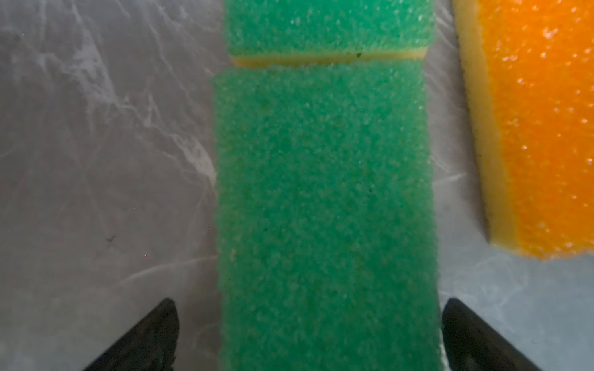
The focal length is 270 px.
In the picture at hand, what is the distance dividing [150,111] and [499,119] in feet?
0.413

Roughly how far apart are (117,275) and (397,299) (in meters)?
0.103

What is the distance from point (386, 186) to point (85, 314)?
0.398 feet

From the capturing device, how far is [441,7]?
3.75 inches

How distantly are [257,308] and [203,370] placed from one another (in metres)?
0.044

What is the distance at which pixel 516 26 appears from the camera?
7.7 cm

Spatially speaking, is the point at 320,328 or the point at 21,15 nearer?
the point at 320,328

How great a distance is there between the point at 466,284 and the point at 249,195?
0.085m

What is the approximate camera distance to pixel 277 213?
0.085m

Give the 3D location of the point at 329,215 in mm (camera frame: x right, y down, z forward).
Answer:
(10, 8, 84)

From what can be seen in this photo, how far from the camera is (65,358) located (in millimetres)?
113

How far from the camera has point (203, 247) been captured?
10.8 centimetres

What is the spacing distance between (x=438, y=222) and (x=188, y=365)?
0.349 ft

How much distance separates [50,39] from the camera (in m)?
0.110

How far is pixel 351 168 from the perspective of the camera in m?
0.083

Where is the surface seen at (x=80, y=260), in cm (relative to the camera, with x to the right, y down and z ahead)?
(-8.3, 2.7, 11.2)

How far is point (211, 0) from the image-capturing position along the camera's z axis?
0.105 m

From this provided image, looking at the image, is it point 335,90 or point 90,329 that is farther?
point 90,329

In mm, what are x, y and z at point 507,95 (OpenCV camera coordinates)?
(66, -27, 79)

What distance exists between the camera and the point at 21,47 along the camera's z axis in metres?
0.111
